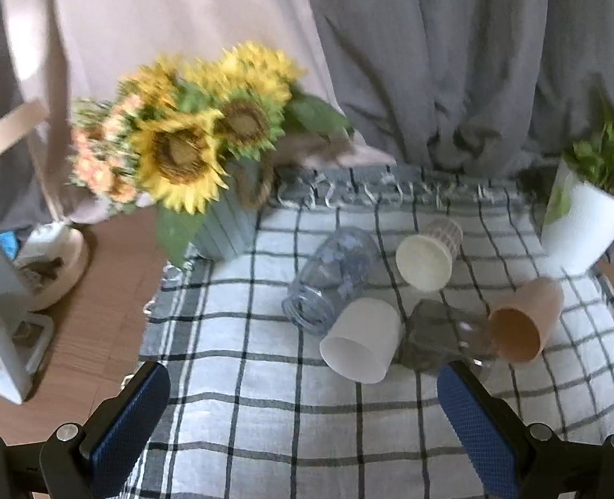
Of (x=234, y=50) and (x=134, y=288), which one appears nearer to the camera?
(x=234, y=50)

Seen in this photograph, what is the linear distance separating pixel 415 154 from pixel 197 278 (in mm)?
390

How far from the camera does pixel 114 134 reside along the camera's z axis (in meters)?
0.240

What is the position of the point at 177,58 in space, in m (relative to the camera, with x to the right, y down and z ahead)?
(-0.150, -0.227, 0.313)

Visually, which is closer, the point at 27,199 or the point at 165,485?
the point at 165,485

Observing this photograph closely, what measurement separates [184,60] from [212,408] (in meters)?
0.451

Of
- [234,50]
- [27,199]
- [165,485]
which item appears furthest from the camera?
[27,199]

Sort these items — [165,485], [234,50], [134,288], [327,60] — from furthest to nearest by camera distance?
[327,60] → [134,288] → [234,50] → [165,485]

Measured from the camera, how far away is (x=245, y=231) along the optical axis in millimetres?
434

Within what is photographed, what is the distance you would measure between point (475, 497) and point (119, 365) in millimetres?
407

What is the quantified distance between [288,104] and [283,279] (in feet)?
0.733

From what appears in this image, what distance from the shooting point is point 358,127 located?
1.785 feet

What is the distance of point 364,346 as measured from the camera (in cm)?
26.8

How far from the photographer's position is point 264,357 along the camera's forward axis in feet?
1.082

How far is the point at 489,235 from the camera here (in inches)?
18.13

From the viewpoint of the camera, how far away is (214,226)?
0.392 metres

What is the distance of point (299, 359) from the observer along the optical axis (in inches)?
12.88

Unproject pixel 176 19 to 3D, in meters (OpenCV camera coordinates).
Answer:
(-0.179, -0.324, 0.346)

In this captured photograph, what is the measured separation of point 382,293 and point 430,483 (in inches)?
8.97

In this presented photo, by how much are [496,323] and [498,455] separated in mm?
297

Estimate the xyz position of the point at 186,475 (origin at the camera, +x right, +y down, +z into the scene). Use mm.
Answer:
(-111, 207, 233)

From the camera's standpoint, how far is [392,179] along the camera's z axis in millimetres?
518

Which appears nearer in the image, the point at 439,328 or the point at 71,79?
the point at 439,328
